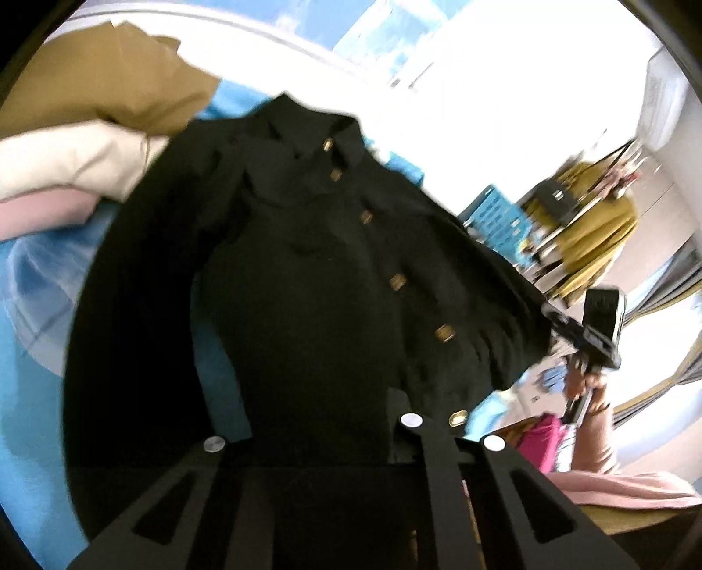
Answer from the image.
the point at (351,109) depth value: 16.3 inches
the point at (159,144) depth value: 5.4 inches
the point at (571,212) depth value: 32.8 inches
the point at (453,202) depth value: 33.4 inches
the point at (286,137) depth value: 11.2 inches
the point at (359,85) depth value: 14.6 inches
